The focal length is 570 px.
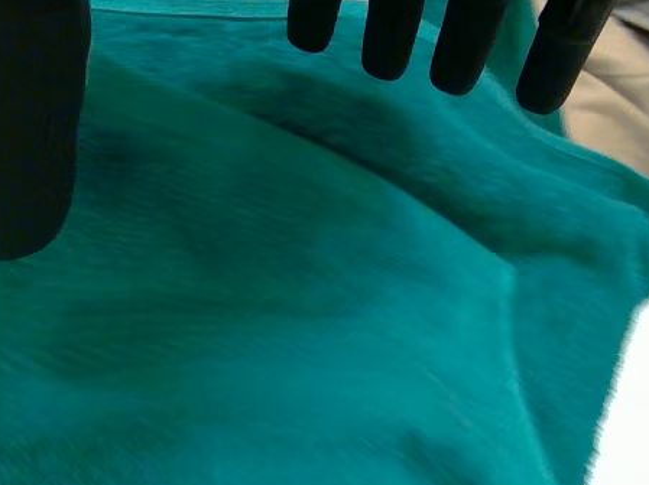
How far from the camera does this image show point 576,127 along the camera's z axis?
365 mm

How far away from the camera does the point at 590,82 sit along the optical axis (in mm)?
368

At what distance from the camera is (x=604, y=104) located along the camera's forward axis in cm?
36.6

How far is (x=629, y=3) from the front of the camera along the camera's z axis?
36.4 centimetres

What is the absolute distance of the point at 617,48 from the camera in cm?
36.5

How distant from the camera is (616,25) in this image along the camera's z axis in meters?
0.37

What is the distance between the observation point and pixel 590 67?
0.37m

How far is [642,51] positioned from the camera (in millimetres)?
365
